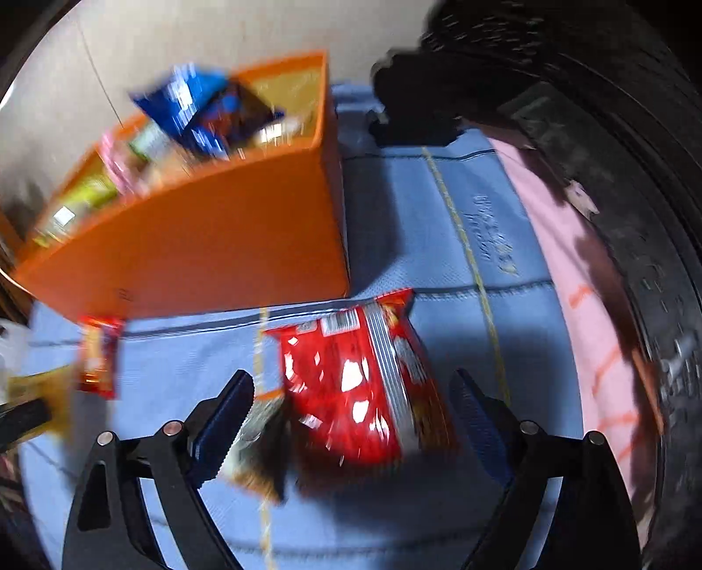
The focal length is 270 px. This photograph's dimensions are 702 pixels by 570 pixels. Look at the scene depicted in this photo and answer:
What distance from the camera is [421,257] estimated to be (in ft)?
0.621

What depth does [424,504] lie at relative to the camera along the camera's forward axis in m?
0.112

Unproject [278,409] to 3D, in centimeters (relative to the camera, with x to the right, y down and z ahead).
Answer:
(-4.0, 5.9, 13.1)

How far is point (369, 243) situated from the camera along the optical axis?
0.199 meters

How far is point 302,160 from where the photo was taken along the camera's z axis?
0.085m

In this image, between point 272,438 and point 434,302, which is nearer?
point 272,438

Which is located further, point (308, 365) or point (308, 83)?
point (308, 83)

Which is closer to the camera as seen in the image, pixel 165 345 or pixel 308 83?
pixel 165 345

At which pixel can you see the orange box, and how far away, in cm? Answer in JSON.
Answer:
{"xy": [210, 245], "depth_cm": 11.7}

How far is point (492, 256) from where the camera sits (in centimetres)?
18.4

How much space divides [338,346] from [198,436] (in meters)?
0.083

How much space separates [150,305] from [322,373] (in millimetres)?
147

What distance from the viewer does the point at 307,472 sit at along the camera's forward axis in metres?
0.117

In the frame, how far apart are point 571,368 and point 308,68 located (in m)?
0.342

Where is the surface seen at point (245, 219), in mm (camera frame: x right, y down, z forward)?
(-46, -34, 107)

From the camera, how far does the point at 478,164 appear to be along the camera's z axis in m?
0.239

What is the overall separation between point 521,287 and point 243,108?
21.8 cm

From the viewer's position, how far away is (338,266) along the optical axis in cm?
14.5
